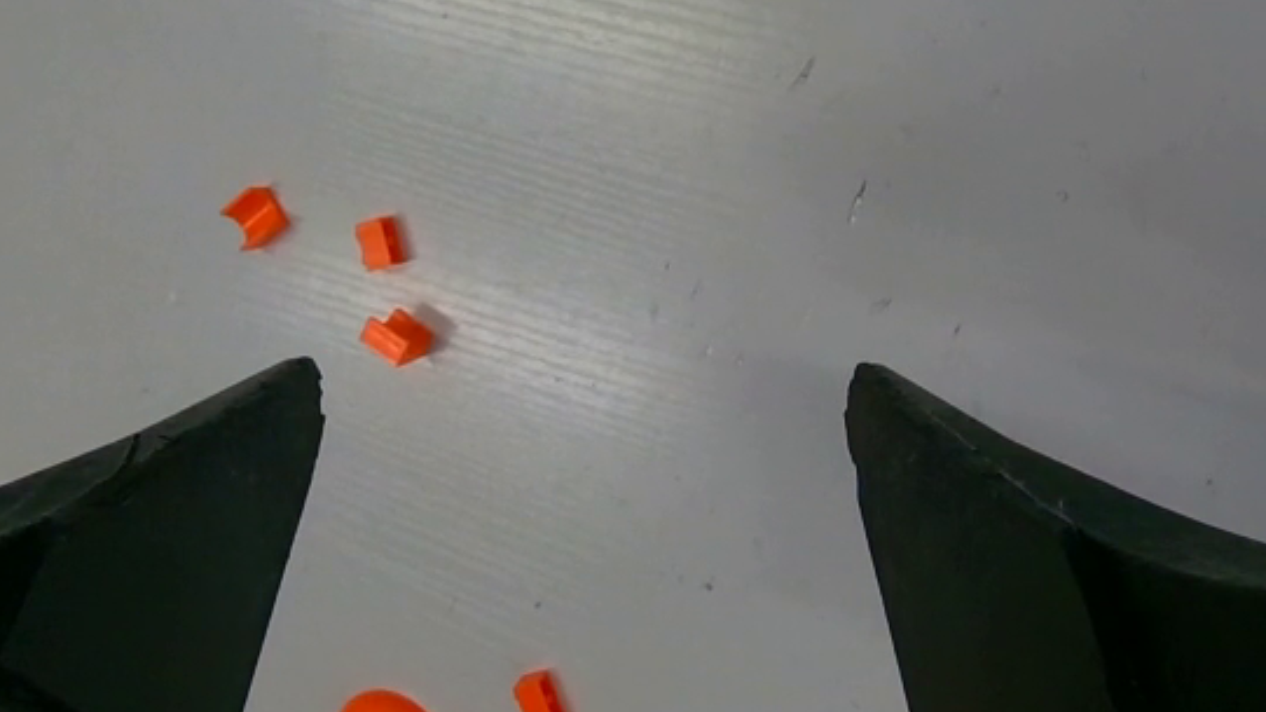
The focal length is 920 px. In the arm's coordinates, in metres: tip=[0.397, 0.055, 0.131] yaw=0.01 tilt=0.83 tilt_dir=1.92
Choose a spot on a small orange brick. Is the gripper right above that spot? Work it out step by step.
Small orange brick: at (539, 696)
Going straight down, the gripper lands at: (743, 292)
Offset right in the picture ≈ -0.063 m
Offset up in the picture ≈ -0.132 m
Picture right, in the arm's axes = (cos(yaw), sin(yaw)) = (cos(0.01), sin(0.01)) = (1.000, 0.010)
Picture up, in the arm's axes = (-sin(yaw), cos(yaw)) = (-0.010, 1.000)
Move = offset right · picture right + offset up · picture up = -0.063 · (1.000, 0.010) + (-0.132) · (-0.010, 1.000) = (-0.062, -0.133) m
Goal = tip + move = (0.397, 0.055) + (-0.062, -0.133) = (0.335, -0.078) m
Length of the move = √((-0.062)² + (-0.133)²) = 0.147 m
Lined up (within 0.02 m)? 0.147 ≥ 0.02, so no
